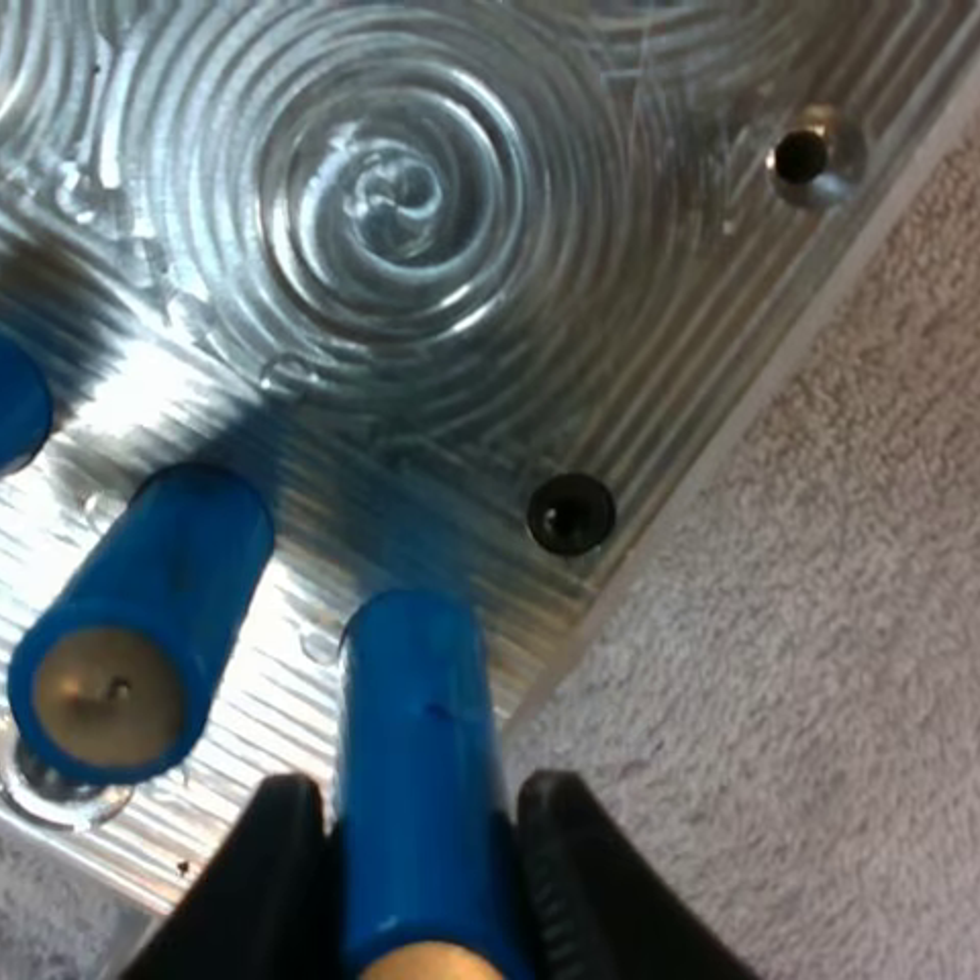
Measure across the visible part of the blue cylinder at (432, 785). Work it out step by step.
Real span ~ 1.4 cm
Endpoints: (339, 785), (495, 785)
Span in pixels = 495 - 339 = 156 px
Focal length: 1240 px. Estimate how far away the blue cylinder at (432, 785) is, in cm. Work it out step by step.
Distance from the camera = focal length * real span / span in pixels = 1240 * 1.4 / 156 = 11.1 cm
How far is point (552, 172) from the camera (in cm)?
13.9
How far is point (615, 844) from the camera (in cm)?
8.7
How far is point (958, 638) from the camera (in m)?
0.212
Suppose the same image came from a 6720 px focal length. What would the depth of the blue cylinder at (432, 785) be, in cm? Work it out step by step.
Distance from the camera = focal length * real span / span in pixels = 6720 * 1.4 / 156 = 60.3 cm
